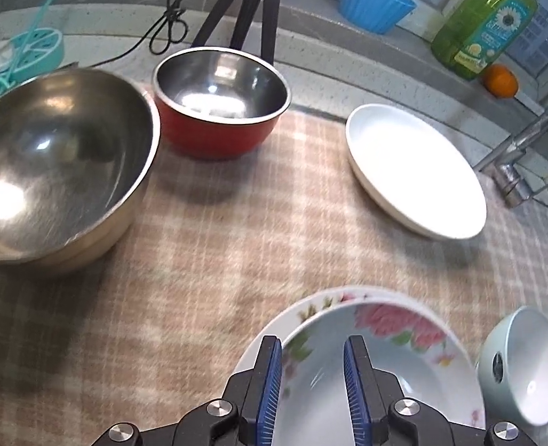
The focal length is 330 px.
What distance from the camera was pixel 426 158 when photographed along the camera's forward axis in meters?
0.352

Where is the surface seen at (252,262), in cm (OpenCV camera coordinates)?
(-1.5, 2.7, 22.9)

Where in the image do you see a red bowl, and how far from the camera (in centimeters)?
(218, 104), 27.9 centimeters

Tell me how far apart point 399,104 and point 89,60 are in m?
0.462

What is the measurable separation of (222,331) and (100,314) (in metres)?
0.081

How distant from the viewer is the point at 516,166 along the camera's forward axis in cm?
54.5

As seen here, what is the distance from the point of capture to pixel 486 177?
15.75 inches

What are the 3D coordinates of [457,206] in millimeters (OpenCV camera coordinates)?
(200, -22, 323)

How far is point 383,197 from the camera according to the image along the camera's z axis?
0.262 metres

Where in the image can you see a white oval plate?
(415,173)

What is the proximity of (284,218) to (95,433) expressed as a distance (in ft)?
0.671

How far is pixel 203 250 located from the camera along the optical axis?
224 mm

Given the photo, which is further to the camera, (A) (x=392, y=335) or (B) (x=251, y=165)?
(B) (x=251, y=165)

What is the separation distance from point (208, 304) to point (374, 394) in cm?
14.7

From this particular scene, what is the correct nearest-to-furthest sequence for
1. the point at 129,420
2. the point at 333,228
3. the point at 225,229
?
the point at 129,420
the point at 225,229
the point at 333,228

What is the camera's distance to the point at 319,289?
234mm

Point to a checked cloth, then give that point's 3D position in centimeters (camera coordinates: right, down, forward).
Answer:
(213, 270), at (-4.1, 3.1, 21.9)

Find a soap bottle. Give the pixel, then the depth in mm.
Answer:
(490, 18), 341 mm

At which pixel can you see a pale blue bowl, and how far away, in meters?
[527, 371], 0.221 meters

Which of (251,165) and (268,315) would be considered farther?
(251,165)

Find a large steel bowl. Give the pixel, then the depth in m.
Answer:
(47, 173), 0.185 m

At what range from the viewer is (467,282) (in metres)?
0.285

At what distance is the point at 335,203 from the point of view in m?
0.281
